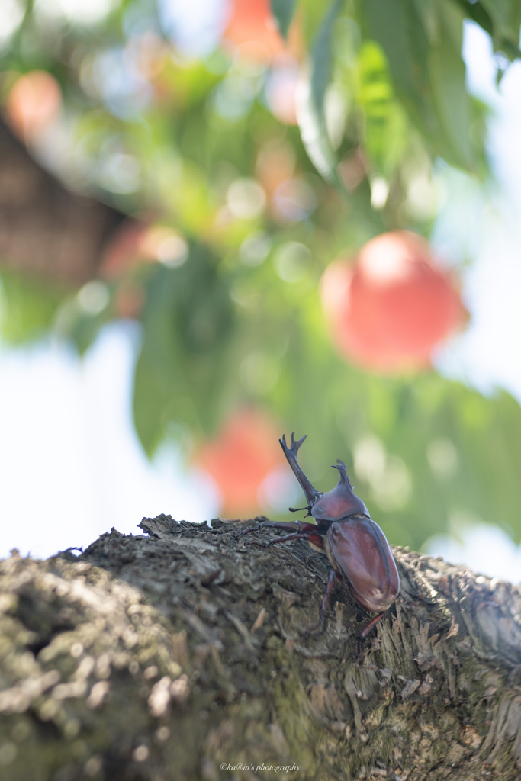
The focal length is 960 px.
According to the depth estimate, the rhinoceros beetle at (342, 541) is 251 mm from the camera.
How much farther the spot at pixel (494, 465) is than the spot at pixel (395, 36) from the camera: 264 mm.
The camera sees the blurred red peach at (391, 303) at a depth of 514 mm.
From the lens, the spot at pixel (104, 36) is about 717 mm away.
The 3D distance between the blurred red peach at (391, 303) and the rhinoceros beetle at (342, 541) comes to 281 mm.
